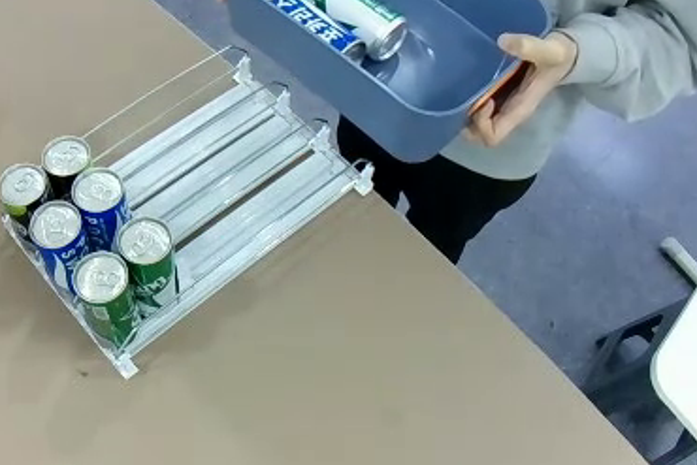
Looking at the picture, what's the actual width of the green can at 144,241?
Approximately 0.042 metres.
